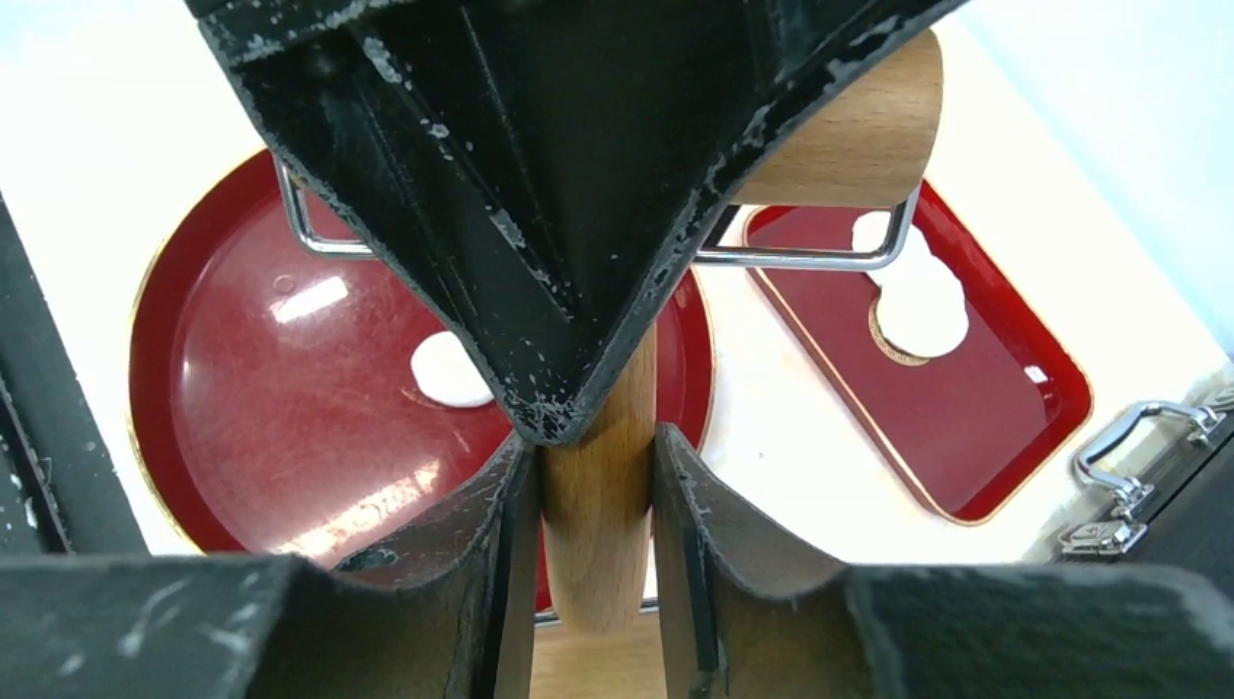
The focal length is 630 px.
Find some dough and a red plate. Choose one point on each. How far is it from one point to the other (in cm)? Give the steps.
Dough: pixel (451, 385), depth ≈ 34.0 cm
Red plate: pixel (297, 444), depth ≈ 32.4 cm
Gap in the image plane ≈ 8.2 cm
Depth gap = 34.0 − 32.4 = 1.6 cm
Distance = √(gap in the image plane² + depth gap²) = √(8.2² + 1.6²) = 8.4 cm
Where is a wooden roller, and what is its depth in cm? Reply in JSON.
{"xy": [850, 160], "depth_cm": 10.1}
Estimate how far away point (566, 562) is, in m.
0.140
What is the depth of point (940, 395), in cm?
42.2
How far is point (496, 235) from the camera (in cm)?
8.9
